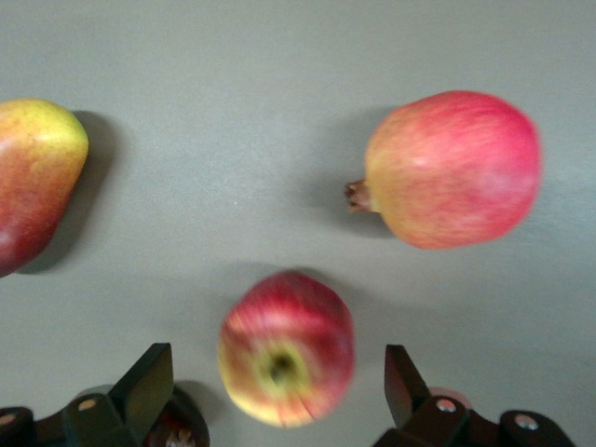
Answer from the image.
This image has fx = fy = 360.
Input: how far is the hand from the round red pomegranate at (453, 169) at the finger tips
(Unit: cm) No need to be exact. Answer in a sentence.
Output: The round red pomegranate at (453, 169) lies roughly 11 cm from the fingertips.
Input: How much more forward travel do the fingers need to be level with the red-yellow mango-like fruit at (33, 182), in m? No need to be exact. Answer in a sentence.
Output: The approach-axis offset between the TCP and the red-yellow mango-like fruit at (33, 182) is 0.03 m.
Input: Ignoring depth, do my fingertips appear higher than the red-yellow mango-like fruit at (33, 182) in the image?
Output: No.
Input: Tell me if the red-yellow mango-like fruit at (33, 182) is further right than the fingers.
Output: No
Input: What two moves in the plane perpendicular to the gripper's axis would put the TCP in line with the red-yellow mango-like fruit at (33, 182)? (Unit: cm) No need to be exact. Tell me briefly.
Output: Move the gripper 13 cm left and 8 cm up.
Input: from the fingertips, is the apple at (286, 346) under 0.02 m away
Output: Yes
